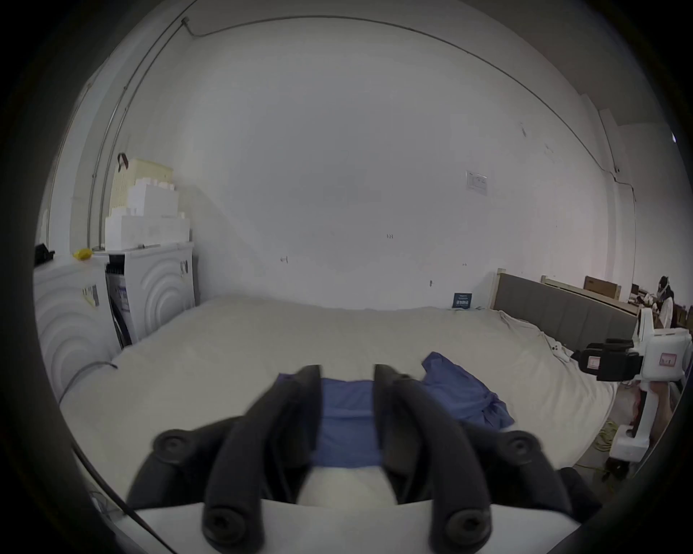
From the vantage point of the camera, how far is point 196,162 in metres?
1.030

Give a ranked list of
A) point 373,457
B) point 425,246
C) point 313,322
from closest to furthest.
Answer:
point 373,457 → point 313,322 → point 425,246

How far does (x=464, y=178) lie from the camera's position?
1243mm

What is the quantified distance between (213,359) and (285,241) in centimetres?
82.8

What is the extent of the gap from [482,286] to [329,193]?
1.348m

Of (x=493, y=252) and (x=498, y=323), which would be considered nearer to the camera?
(x=498, y=323)

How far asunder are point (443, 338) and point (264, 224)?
1189 mm

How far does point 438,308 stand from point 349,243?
0.800m

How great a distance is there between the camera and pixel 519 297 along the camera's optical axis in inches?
42.17

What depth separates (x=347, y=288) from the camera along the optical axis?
1.301 m

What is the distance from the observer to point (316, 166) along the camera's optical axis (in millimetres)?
1138

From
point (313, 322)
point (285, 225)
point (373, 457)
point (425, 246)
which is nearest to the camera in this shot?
point (373, 457)

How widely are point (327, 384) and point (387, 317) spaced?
67.0 cm

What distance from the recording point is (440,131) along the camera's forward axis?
1159 millimetres

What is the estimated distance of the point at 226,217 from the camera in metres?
1.143

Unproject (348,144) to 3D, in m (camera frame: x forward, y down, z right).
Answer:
(1.128, -0.848, 0.010)

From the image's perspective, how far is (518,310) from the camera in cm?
106.7

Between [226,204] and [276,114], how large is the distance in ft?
2.261

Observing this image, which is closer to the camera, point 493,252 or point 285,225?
point 285,225

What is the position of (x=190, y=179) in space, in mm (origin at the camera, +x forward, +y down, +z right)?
(1052, -686, -1096)

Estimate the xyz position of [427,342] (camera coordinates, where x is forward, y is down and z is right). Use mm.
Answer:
(832, 288, 355)

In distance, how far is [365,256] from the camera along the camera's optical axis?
127.8 cm

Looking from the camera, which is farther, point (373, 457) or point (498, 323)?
point (498, 323)
